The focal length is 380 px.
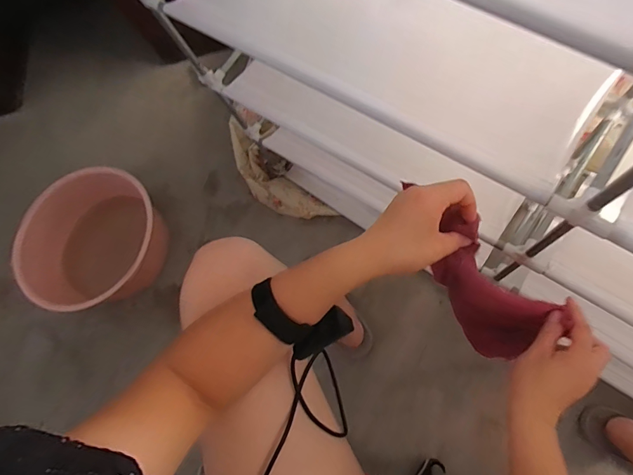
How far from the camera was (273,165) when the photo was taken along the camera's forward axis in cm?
97.8

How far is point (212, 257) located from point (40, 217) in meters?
0.737

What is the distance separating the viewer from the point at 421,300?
32.56 inches

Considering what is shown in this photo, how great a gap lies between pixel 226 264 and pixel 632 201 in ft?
1.409

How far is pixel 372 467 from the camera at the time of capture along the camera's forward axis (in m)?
0.771

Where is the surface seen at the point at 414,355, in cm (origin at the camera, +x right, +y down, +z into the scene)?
(21.6, 26.0, 81.5)

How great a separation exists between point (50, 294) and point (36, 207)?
0.214m

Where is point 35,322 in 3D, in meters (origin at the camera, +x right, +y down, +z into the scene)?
(-0.698, 0.214, 1.020)

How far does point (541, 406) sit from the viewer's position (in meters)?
0.358

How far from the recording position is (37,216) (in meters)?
0.969

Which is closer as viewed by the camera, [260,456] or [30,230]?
[260,456]

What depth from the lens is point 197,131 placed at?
1151 mm

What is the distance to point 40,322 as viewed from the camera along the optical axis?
101.5 cm

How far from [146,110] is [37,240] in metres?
0.472

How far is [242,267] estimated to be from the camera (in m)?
0.476

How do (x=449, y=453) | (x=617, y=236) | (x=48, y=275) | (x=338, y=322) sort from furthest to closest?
(x=48, y=275) → (x=449, y=453) → (x=338, y=322) → (x=617, y=236)

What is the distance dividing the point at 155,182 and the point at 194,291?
75.3 cm

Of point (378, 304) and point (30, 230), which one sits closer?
point (378, 304)

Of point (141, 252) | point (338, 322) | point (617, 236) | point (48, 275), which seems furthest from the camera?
point (48, 275)

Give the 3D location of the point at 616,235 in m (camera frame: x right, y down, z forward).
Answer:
(0.264, -0.001, 0.311)

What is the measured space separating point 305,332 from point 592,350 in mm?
306

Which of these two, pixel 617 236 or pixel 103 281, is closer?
pixel 617 236

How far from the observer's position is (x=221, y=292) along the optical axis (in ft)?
1.535
